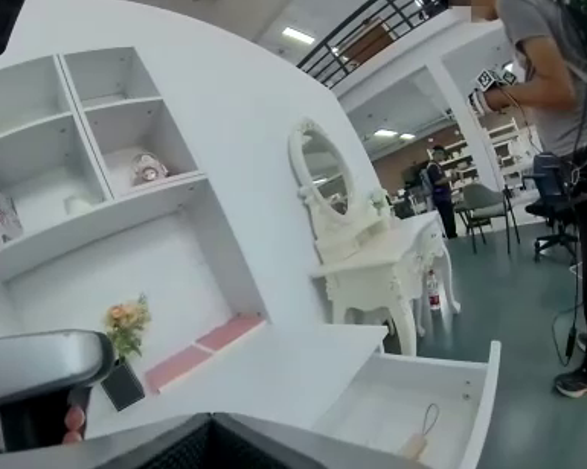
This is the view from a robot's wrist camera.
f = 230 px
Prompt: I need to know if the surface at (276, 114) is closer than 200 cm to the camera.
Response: Yep.

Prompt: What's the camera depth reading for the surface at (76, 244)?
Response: 49.0 cm.

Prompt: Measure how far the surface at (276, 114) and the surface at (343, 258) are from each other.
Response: 93.3 cm.

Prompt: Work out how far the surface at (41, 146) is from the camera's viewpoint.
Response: 42.3 cm.

